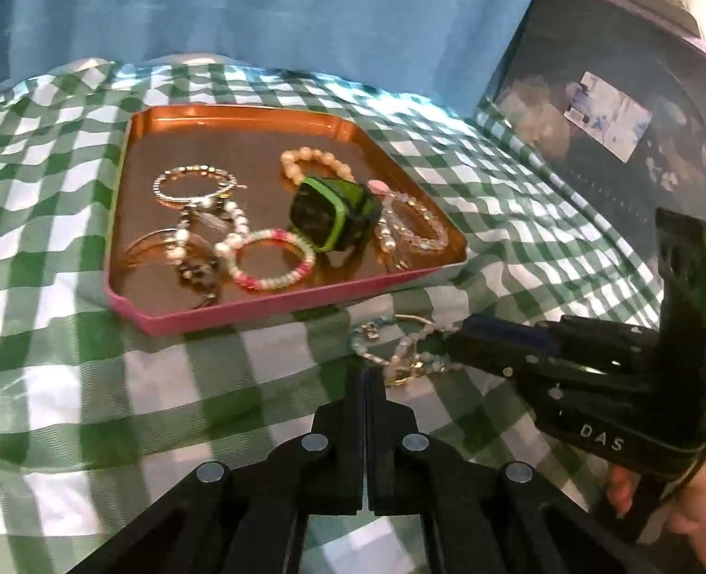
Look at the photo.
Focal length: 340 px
| camera-to-pink tray located at <252, 311> distance | 16.0 centimetres |
| the spot at pixel <194, 207> z-depth | 19.9 centimetres |
| green smartwatch (x, y) | <331, 216> |
